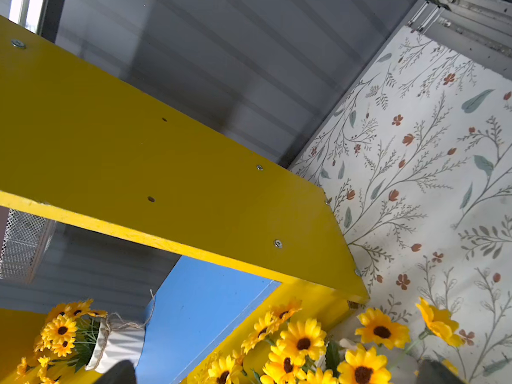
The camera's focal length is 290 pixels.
[request] Which half of the photo would you search to find the sunflower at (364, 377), right or left?
[reply] right
[request] If you stood in front of the camera facing into its lens, which hand would be on the side of the sunflower: right or left?
[reply] left
